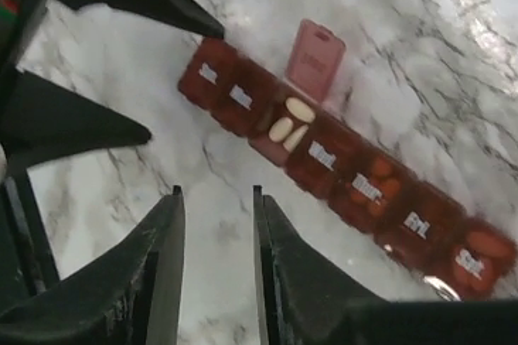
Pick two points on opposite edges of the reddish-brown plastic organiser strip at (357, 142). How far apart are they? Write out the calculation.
Actual size: about 17.1 cm
Edges: (245, 55), (514, 265)
Size in pixels = sqrt((514 - 245)^2 + (265 - 55)^2) = 341 px
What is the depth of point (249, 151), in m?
0.332
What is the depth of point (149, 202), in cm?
36.3
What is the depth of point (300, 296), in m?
0.079
